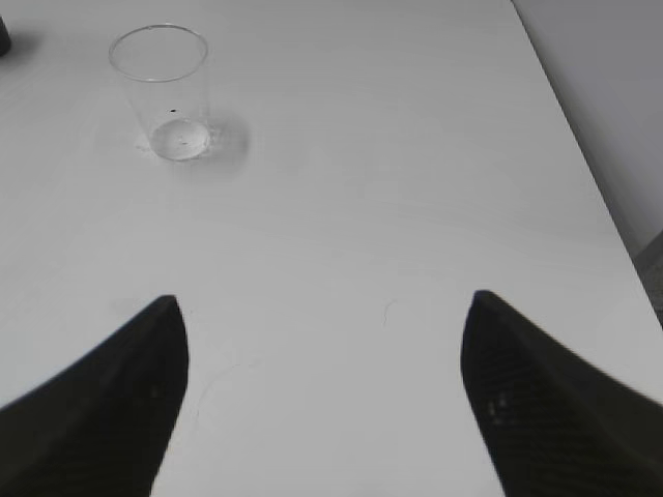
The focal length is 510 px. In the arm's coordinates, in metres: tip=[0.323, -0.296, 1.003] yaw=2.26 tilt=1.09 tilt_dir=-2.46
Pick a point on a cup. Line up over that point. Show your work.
Cup: pixel (157, 59)
Where the gripper would land: below the picture
Offset right in the picture ≈ -0.134 m
Offset up in the picture ≈ 0.328 m
Picture right, in the arm's axes = (cos(yaw), sin(yaw)) = (cos(2.26), sin(2.26)) = (-0.636, 0.772)
Picture up, in the arm's axes = (-sin(yaw), cos(yaw)) = (-0.772, -0.636)
Move = offset right * picture right + offset up * picture up = -0.134 * (-0.636, 0.772) + 0.328 * (-0.772, -0.636) = (-0.168, -0.312) m
Target = tip + move = (0.323, -0.296) + (-0.168, -0.312) = (0.155, -0.608) m
Distance to move = sqrt((-0.168)^2 + (-0.312)^2) = 0.354 m
Lined up already (within 0.02 m)? 0.354 >= 0.02, so no
